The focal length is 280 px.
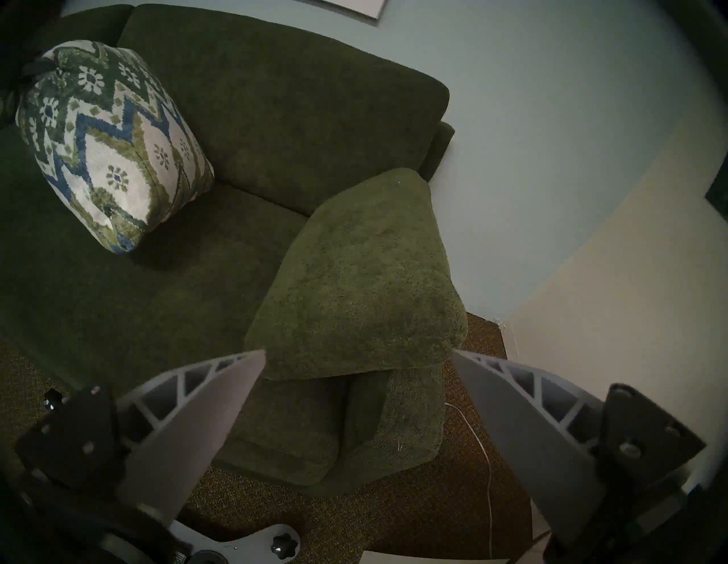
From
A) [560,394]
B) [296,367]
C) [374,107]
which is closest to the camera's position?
[560,394]

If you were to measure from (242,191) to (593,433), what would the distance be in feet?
2.653

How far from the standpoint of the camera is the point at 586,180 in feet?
3.202

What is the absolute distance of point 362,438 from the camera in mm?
357

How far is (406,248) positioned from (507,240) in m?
1.082

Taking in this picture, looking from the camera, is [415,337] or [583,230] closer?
[415,337]

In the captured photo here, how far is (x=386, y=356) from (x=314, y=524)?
28.60 inches

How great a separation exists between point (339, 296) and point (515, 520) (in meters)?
1.189

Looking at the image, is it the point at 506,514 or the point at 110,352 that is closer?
the point at 110,352

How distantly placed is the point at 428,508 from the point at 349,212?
37.62 inches

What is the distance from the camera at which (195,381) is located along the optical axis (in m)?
0.080

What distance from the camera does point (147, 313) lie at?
0.406 metres

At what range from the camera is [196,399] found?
0.236ft

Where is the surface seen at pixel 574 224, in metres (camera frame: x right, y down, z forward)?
(0.951, -0.244, 1.108)

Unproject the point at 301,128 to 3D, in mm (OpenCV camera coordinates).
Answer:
(-143, -371, 652)

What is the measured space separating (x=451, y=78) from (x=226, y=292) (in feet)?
3.220

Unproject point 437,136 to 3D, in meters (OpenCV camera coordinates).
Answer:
(0.256, -0.469, 0.864)

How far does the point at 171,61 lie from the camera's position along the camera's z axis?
0.592m

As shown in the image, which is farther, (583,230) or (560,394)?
(583,230)

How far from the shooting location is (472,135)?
3.204 feet

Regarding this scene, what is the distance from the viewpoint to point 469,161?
103.9cm

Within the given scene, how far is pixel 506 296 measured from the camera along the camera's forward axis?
4.717ft

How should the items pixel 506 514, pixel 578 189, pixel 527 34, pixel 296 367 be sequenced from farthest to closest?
1. pixel 578 189
2. pixel 506 514
3. pixel 527 34
4. pixel 296 367
